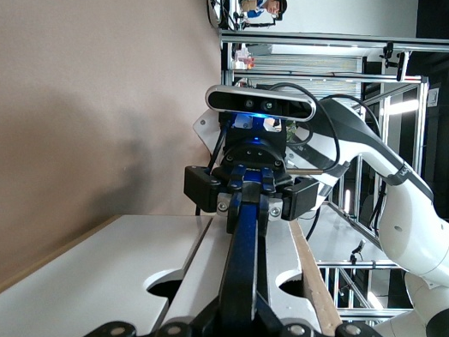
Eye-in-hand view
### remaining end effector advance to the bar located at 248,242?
About 0.6 in, forward only.

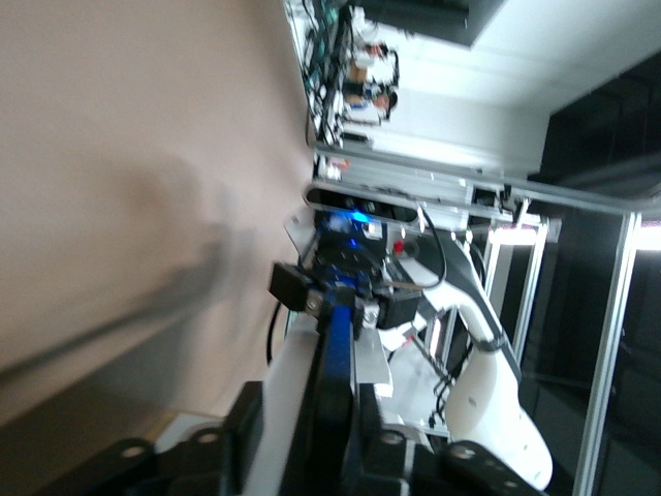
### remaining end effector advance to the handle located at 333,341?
About 0.3 in, forward only.

